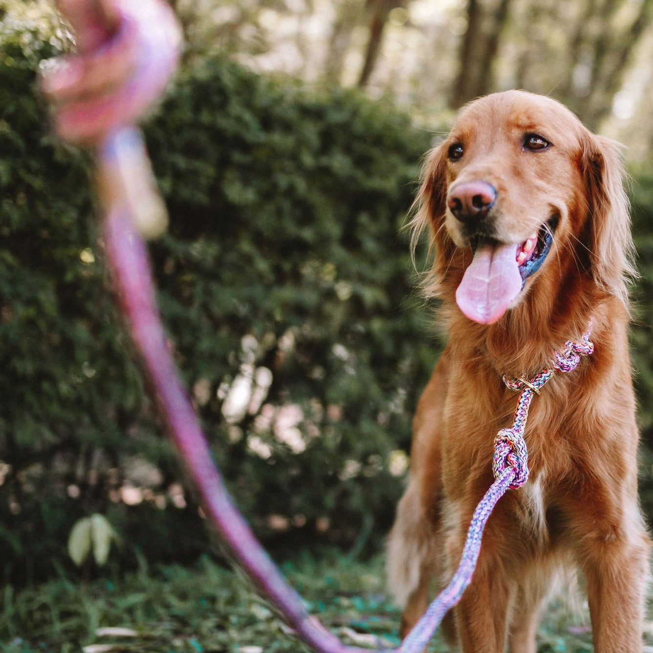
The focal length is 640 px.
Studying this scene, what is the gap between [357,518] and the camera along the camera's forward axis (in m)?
4.79

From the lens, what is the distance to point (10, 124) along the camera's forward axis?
11.4ft

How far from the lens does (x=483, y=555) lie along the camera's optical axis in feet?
7.34

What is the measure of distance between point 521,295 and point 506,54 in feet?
48.1

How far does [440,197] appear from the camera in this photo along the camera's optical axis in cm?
278

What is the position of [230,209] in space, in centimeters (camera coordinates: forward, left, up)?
(417, 62, 75)

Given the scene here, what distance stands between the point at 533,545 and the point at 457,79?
8910mm

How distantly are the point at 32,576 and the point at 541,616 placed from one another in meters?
2.88

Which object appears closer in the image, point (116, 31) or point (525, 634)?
point (116, 31)

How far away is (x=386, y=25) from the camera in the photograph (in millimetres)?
9477

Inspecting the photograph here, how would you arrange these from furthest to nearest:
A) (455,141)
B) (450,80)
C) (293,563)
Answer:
(450,80) > (293,563) > (455,141)

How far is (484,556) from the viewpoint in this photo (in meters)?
2.24

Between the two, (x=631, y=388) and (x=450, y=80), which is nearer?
(x=631, y=388)

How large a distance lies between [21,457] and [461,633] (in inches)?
109

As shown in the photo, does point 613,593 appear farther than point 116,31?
Yes

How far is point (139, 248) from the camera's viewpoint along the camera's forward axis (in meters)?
0.73

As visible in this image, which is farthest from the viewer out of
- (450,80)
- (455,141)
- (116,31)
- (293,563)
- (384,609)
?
(450,80)

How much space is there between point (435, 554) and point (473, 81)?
8732mm

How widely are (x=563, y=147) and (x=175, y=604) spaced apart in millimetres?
2926

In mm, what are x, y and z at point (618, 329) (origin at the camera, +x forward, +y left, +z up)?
(2342, -1060, -10)

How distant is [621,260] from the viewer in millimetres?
2312

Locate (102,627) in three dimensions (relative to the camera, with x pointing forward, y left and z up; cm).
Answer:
(316, 109, -147)

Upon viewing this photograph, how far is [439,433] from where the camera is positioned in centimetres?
288
